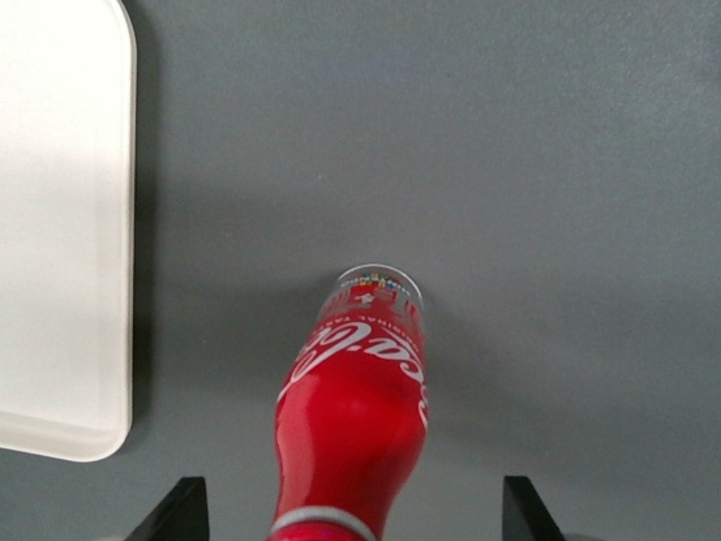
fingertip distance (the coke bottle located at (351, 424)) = 26 mm.
